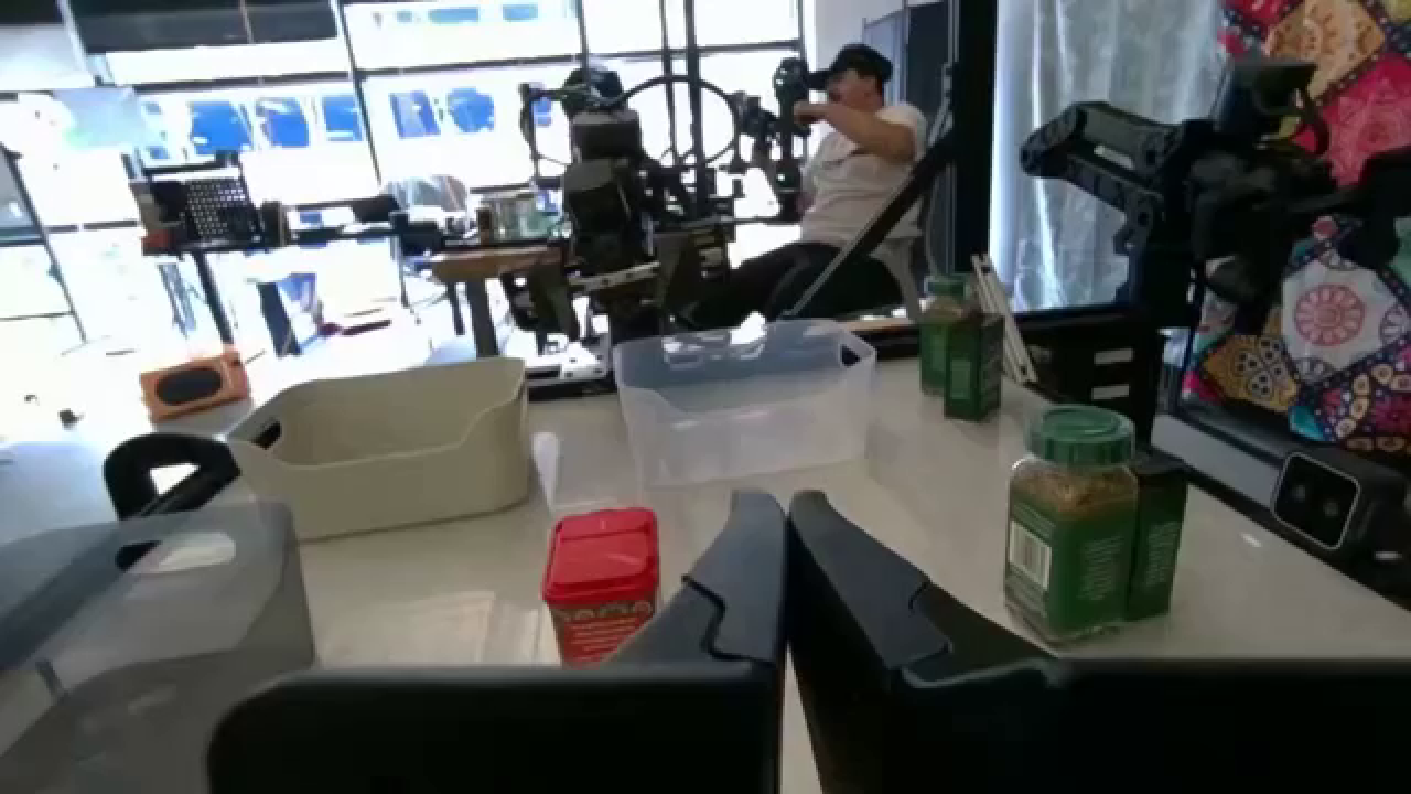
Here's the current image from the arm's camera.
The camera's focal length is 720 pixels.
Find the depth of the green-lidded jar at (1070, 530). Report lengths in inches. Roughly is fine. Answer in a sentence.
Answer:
From where the picture was taken, the green-lidded jar at (1070, 530) is about 13in away.
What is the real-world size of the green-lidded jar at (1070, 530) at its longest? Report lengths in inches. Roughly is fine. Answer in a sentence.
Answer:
Tip to tip, the green-lidded jar at (1070, 530) measures about 4in.
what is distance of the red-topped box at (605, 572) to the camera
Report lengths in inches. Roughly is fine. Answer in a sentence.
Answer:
The red-topped box at (605, 572) is at a depth of 12in.
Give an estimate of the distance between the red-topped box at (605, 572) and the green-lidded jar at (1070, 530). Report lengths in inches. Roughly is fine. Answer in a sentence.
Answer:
The green-lidded jar at (1070, 530) lies at a distance from the red-topped box at (605, 572) of about 8in.
